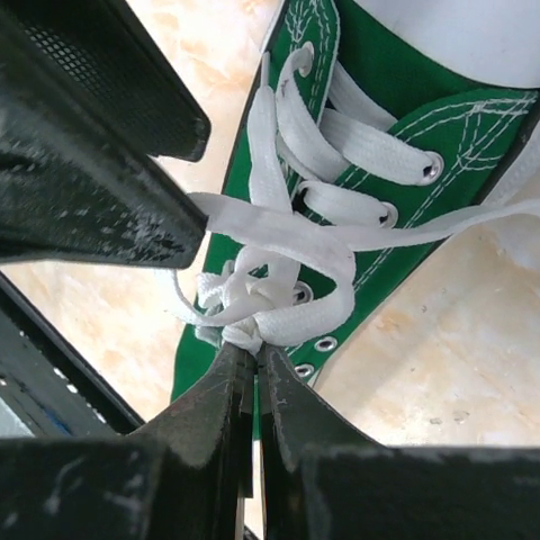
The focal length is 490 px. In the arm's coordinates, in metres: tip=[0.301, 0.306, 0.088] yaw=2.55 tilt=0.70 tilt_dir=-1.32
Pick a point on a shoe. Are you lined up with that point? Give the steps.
Shoe: pixel (417, 101)
Spot straight below the gripper: (348, 262)
Error right in the image ≈ 0.033 m
Error up in the image ≈ 0.069 m
Image right, in the arm's axes = (cos(yaw), sin(yaw)) = (cos(2.55), sin(2.55)) = (-0.830, 0.558)
Image up, in the arm's axes = (-sin(yaw), cos(yaw)) = (-0.558, -0.830)
Move = error right × image right + error up × image up = 0.033 × (-0.830, 0.558) + 0.069 × (-0.558, -0.830) = (-0.066, -0.039) m
Goal = tip + move = (0.301, 0.306) + (-0.066, -0.039) = (0.235, 0.267) m
Distance to move = √((-0.066)² + (-0.039)²) = 0.077 m
Lined up (within 0.02 m)? 0.077 ≥ 0.02, so no
